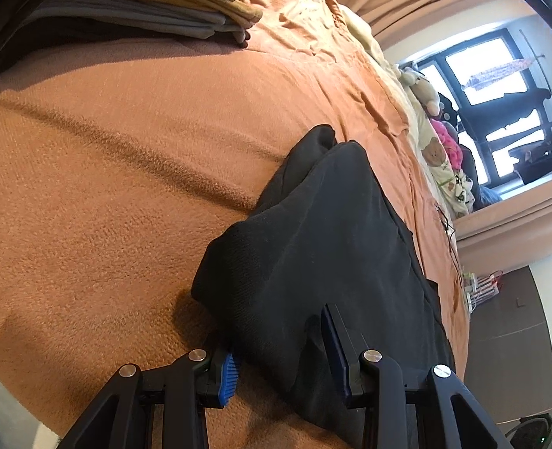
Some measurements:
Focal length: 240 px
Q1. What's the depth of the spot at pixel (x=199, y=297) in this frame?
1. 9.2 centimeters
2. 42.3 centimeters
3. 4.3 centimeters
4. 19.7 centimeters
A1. 1

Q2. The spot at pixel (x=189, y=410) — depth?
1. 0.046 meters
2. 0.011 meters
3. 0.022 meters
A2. 1

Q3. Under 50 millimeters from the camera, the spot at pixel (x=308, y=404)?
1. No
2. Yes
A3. 1

